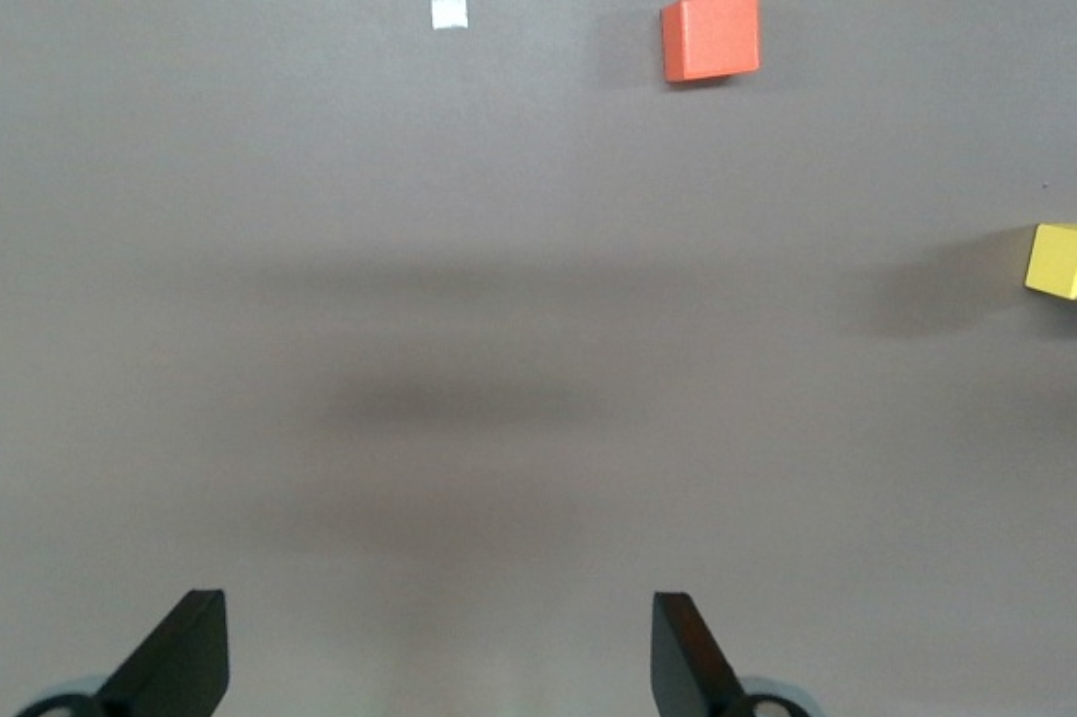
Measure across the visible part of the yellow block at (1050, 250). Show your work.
True size ≈ 5.2 cm
Opposite edges: (1050, 224), (1050, 293)
Size in pixels = 293 - 224 = 69 px
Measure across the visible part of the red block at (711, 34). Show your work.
True size ≈ 6.2 cm
Opposite edges: (663, 41), (759, 29)
Size in pixels = sqrt((759 - 663)^2 + (41 - 29)^2) = 97 px
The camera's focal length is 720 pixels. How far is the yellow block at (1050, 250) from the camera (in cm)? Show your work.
Distance = focal length * true size / size in pixels = 720 * 5.2 / 69 = 54.3 cm
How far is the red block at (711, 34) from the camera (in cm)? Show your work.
Distance = focal length * true size / size in pixels = 720 * 6.2 / 97 = 46.0 cm
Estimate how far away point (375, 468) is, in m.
0.599
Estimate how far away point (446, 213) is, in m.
0.538
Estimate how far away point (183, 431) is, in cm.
58.4
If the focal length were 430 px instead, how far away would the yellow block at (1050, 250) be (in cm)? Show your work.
Distance = focal length * true size / size in pixels = 430 * 5.2 / 69 = 32.4 cm
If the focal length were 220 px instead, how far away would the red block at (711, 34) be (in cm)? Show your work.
Distance = focal length * true size / size in pixels = 220 * 6.2 / 97 = 14.1 cm
